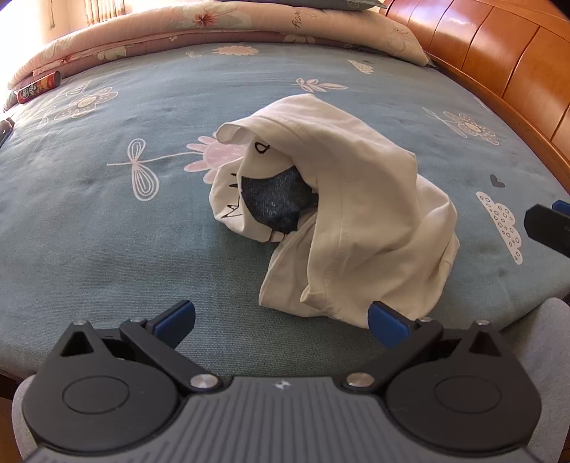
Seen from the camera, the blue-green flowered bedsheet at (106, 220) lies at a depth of 24.5 centimeters.
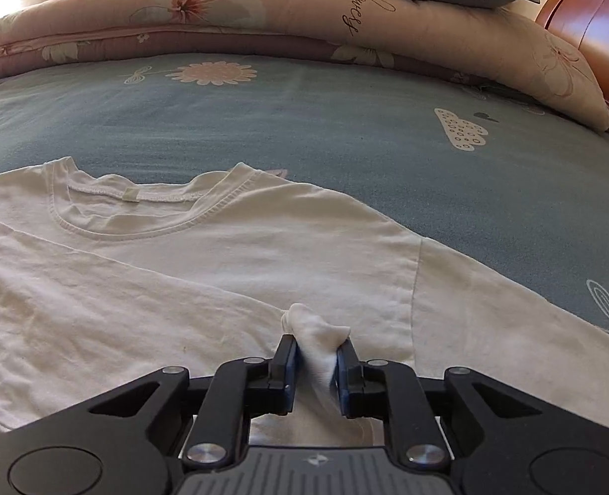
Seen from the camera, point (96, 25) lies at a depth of 64.9 centimeters.
